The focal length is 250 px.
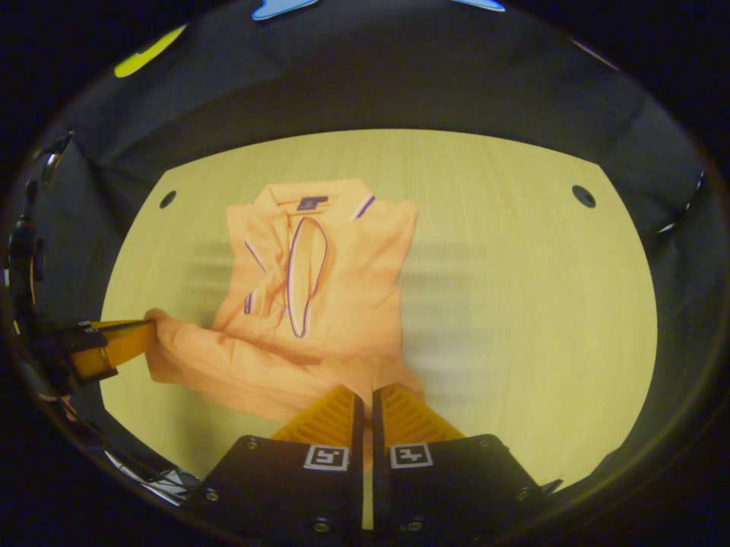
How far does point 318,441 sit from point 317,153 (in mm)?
445

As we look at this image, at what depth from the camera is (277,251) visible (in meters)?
0.283

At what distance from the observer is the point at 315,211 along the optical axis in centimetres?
31.7

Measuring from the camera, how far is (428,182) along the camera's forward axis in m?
0.326

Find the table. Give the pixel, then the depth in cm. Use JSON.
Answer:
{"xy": [525, 304], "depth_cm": 23.4}

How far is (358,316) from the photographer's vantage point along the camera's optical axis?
0.245 m

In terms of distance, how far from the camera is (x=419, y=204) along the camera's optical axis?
0.309 meters

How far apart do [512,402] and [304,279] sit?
27.5cm

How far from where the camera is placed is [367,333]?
23.7cm

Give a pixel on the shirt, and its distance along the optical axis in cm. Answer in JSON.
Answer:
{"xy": [327, 281], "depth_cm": 26.3}

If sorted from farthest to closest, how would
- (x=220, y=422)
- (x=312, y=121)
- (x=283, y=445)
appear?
(x=312, y=121), (x=220, y=422), (x=283, y=445)

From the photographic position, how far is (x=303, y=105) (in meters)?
0.332

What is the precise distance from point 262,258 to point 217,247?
0.328ft

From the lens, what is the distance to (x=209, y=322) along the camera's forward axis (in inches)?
10.38

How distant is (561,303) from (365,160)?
1.216 feet

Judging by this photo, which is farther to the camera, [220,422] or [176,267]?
[176,267]

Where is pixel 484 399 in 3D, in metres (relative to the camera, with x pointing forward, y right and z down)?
(0.197, 0.122, 0.145)

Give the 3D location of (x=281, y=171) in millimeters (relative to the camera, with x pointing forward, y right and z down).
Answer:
(371, -143, -201)

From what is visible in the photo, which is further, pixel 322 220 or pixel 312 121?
pixel 312 121
